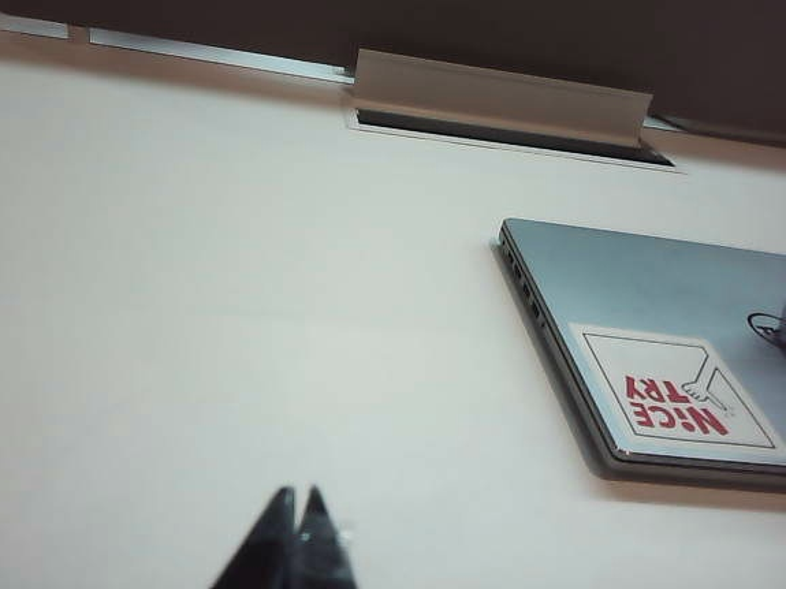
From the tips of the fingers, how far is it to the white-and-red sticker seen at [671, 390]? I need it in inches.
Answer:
Looks like 11.8 in.
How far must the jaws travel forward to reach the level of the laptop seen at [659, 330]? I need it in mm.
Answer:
Estimated 251 mm.
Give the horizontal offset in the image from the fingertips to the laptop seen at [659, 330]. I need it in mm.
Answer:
I'd say 190 mm right.
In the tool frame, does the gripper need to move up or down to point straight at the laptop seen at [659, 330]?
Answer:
Move down.
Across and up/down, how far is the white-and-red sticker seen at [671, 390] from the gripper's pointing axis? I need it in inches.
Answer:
Shift 6.9 in right and 5.6 in down.
